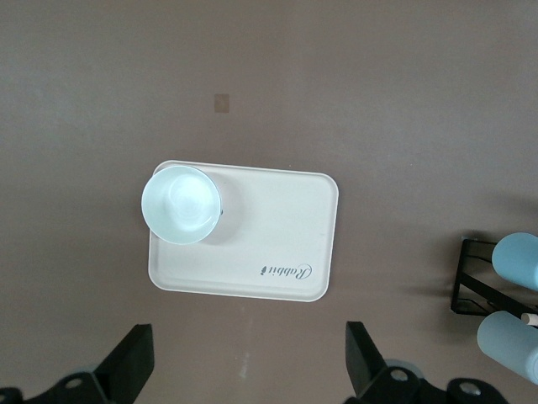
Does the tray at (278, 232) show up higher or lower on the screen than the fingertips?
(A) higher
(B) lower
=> (A) higher
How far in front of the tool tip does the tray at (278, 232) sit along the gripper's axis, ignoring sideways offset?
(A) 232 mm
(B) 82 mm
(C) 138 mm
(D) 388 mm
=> (D) 388 mm
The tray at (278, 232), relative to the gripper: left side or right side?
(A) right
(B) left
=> (A) right
